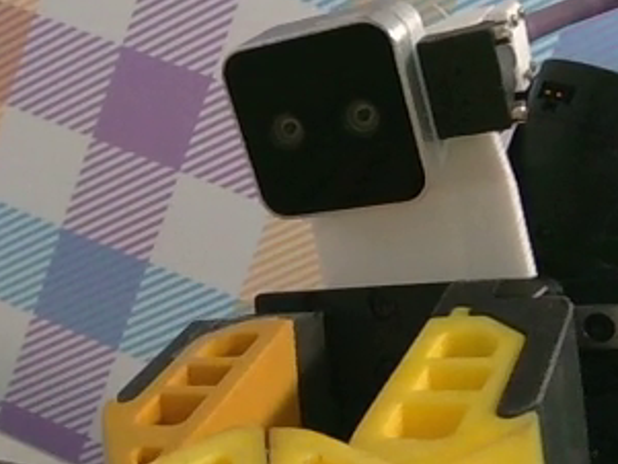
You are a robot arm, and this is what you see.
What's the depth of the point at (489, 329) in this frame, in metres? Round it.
0.14 m
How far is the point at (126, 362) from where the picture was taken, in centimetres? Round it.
74 cm
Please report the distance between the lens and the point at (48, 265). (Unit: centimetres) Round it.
74 cm
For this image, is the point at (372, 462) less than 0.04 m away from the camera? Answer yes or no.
no
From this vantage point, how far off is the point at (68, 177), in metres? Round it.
0.73 m
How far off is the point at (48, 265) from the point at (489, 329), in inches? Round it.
26 in
